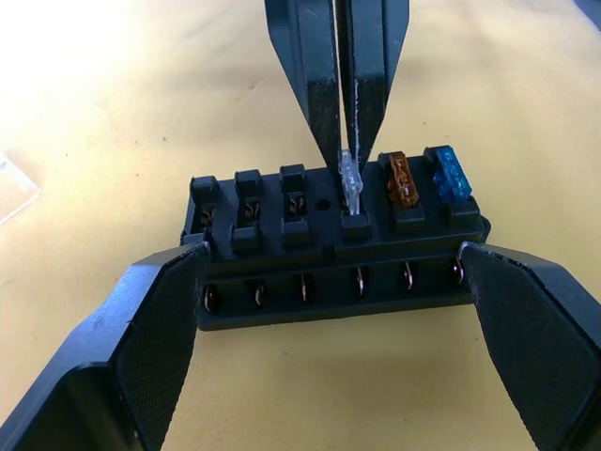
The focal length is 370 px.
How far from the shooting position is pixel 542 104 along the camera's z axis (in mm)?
169

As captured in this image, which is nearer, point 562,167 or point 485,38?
point 562,167

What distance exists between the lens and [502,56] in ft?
0.64

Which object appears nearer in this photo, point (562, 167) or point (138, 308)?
point (138, 308)

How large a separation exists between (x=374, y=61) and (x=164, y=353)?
3.22 inches

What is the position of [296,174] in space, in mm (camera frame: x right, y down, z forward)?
(-1, -16, 118)

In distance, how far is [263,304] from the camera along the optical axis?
0.12m

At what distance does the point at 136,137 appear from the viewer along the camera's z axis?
0.621 feet

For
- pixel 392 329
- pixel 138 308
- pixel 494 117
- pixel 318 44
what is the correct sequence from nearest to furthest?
pixel 138 308 < pixel 318 44 < pixel 392 329 < pixel 494 117

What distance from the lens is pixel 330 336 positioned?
0.12 metres

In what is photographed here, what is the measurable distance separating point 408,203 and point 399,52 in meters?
0.04

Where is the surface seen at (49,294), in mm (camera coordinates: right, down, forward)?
(-95, 26, 140)

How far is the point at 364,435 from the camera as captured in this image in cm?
10.2

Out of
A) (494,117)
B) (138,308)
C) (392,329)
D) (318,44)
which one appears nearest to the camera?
(138,308)

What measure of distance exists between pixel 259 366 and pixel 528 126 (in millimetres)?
152

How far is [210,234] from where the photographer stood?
117mm

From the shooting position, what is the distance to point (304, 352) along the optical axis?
119 millimetres

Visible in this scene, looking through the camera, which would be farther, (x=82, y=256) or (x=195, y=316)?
(x=82, y=256)

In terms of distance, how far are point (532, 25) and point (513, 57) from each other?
3.6 cm

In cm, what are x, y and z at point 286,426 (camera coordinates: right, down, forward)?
(-0.3, 5.8, 10.6)

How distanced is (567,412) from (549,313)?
16 mm

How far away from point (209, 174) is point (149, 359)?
11.1 centimetres

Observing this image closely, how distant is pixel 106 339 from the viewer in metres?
0.06
